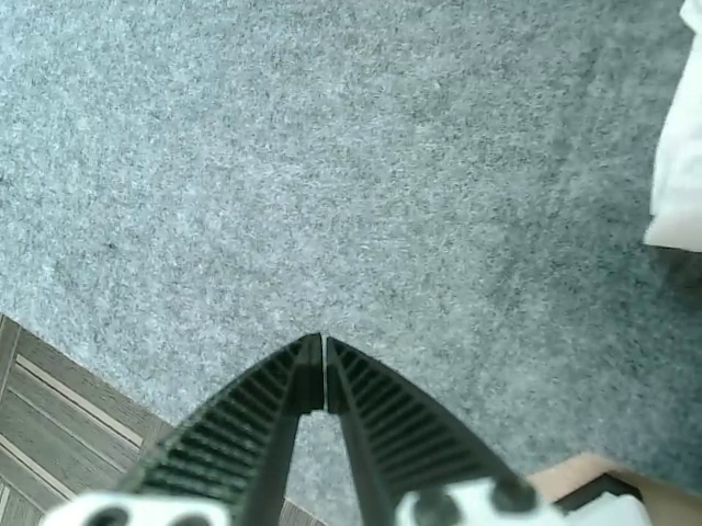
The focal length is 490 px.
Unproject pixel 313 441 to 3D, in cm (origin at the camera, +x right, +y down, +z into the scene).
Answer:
(-1.8, 8.8, 24.8)

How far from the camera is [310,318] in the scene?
0.815ft

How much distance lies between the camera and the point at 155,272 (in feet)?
0.938

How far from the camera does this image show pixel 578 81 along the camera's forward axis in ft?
0.667

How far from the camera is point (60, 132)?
31.5 cm

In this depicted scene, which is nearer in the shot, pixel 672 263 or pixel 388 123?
pixel 672 263

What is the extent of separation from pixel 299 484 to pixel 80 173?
22.7 cm

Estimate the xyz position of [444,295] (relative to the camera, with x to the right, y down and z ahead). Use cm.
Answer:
(4.3, 1.4, 22.3)

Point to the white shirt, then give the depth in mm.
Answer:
(679, 166), 175 mm

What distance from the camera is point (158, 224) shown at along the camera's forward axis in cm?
28.5

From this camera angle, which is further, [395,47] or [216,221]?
[216,221]

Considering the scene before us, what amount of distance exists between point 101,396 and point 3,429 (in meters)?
0.374

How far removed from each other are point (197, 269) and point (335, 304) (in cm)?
8.5

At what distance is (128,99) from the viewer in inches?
11.57

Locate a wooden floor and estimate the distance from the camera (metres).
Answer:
[43,437], 1.257 metres

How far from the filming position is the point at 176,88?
281mm

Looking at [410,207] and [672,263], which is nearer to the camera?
[672,263]

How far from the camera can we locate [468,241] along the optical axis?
0.219 m

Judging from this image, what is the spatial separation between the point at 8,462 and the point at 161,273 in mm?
1401
